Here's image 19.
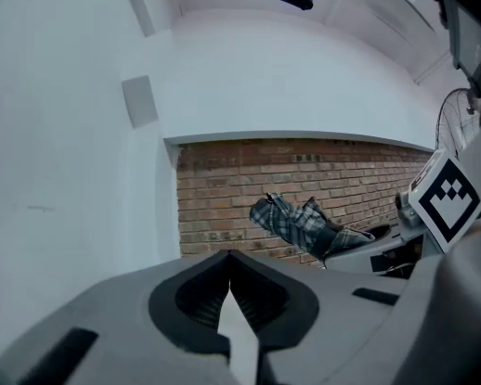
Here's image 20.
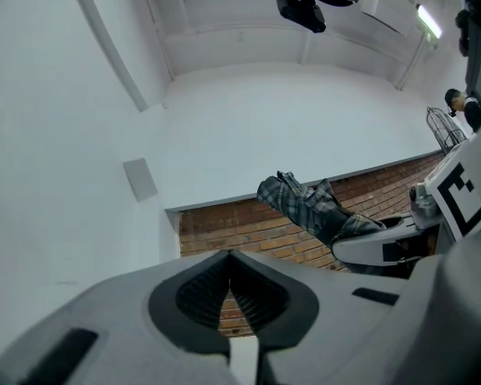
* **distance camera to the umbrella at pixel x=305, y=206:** 17cm.
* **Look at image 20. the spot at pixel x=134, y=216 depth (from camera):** 63cm.
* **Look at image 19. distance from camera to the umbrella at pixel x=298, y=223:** 19cm.
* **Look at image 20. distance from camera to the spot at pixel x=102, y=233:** 41cm.
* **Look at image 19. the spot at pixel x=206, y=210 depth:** 74cm.
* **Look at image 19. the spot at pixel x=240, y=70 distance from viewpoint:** 67cm.
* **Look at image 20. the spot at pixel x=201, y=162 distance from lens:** 82cm.
